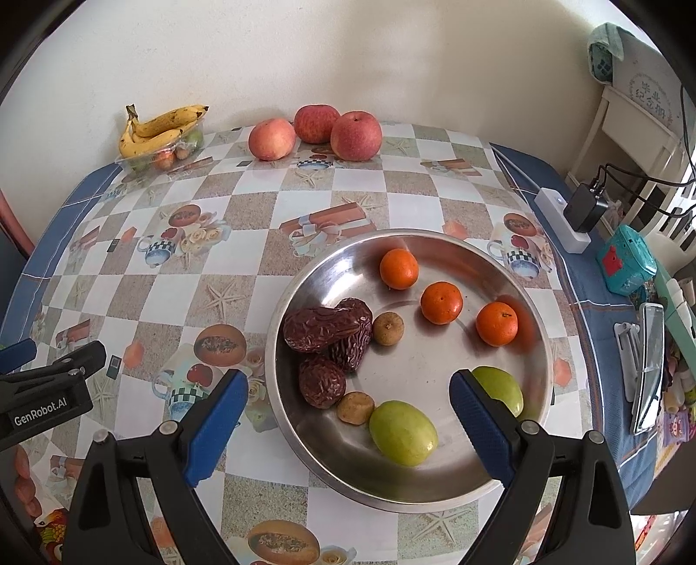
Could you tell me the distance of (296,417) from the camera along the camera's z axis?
0.158 m

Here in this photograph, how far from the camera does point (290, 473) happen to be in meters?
0.157

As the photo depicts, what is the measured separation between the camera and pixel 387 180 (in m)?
0.308

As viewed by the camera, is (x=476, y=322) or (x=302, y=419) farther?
(x=476, y=322)

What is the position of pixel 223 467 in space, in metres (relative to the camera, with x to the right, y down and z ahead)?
(-0.092, 0.126, 0.154)

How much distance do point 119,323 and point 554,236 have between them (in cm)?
56.0

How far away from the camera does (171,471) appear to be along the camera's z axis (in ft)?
0.154

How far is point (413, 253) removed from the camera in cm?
23.7

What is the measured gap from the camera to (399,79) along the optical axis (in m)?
0.343

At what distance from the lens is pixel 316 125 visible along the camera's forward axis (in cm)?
33.8

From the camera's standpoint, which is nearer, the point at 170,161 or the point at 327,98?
the point at 170,161

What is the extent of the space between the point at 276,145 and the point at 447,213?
24.4 cm

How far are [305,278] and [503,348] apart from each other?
0.588 feet

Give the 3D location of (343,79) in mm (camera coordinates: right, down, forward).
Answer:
(-5, -383, 352)

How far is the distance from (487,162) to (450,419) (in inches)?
15.84

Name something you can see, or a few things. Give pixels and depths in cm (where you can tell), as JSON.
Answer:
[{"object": "green fruit", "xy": [402, 432], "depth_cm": 14.3}, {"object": "steel bowl", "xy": [304, 434], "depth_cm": 15.1}, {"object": "framed sign", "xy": [653, 93]}, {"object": "label", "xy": [40, 407]}]

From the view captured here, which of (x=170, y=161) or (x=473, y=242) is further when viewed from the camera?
(x=170, y=161)

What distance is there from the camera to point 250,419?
0.577 ft
